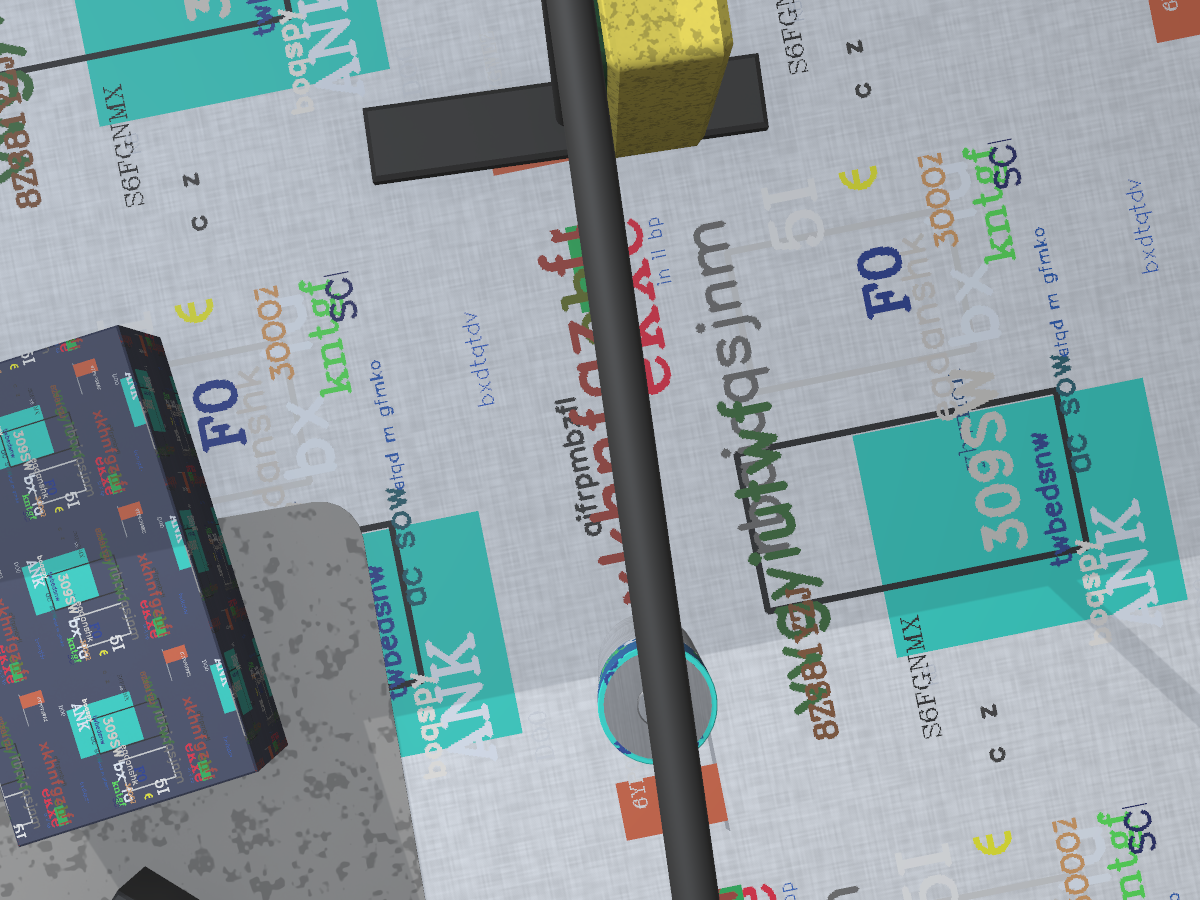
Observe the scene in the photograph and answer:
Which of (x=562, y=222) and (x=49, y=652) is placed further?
(x=562, y=222)

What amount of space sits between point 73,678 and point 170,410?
0.112 metres

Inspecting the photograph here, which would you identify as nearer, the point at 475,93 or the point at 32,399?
the point at 32,399

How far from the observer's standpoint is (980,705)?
0.746 meters

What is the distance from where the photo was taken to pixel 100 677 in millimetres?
678

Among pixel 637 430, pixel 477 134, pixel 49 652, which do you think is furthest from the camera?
pixel 477 134

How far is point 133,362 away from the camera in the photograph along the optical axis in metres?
0.686

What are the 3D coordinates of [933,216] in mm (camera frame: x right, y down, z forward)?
(135, -95, 748)

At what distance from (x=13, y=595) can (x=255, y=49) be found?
23.9cm

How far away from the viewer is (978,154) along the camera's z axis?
2.456 ft

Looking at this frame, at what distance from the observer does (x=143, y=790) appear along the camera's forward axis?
2.224 feet

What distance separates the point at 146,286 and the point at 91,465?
100 millimetres

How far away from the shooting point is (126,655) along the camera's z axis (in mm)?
678

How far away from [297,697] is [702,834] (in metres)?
0.462

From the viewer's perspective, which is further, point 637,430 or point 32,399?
point 32,399

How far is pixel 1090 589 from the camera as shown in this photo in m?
0.747

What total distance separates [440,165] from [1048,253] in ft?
0.813

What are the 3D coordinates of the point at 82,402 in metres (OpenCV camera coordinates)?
(-0.190, -0.017, 0.679)

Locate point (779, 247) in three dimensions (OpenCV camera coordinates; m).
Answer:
(0.073, -0.082, 0.748)

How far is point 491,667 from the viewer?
0.746 meters

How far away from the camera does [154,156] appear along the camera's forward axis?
0.748 metres

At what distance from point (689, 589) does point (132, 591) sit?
0.718 ft

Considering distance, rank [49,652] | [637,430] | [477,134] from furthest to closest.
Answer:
[477,134], [49,652], [637,430]
